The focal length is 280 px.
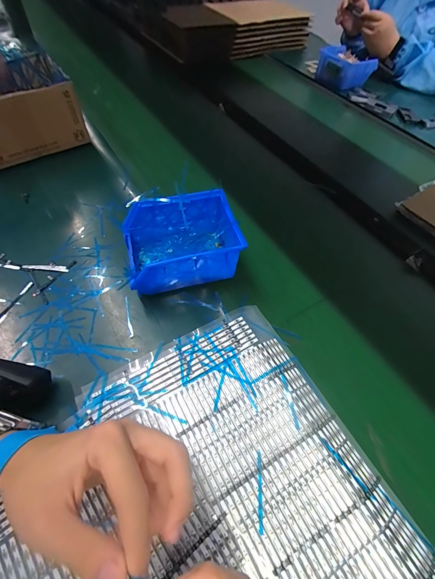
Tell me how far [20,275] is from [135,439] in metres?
0.30

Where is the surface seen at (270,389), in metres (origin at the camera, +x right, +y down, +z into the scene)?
(0.056, 0.106, 0.296)

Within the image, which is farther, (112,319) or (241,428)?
(112,319)

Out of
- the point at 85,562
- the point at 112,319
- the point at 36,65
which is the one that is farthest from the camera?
the point at 36,65

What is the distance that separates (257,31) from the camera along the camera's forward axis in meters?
0.92

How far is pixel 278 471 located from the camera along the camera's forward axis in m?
0.26

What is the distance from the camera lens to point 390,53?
2.773ft

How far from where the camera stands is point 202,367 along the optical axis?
0.31m

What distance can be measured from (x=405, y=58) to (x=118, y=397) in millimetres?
1171

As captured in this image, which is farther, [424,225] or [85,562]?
[424,225]

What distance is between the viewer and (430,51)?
2.666 ft

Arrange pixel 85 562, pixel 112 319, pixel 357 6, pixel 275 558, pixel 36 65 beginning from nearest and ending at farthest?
pixel 85 562 → pixel 275 558 → pixel 112 319 → pixel 36 65 → pixel 357 6

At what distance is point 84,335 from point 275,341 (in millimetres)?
228

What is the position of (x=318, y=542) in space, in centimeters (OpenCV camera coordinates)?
(8.4, 21.1, 23.2)

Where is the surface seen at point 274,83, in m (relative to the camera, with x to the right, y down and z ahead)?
(0.200, -0.729, 0.982)

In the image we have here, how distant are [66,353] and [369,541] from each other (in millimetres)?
341

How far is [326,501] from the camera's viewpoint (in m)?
0.25

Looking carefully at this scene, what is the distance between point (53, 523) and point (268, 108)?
1059 mm

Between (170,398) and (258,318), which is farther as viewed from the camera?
(258,318)

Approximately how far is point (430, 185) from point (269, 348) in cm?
49.9

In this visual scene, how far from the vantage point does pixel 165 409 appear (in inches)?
11.30

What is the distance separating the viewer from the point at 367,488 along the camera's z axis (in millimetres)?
251

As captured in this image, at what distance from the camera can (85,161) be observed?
544 millimetres
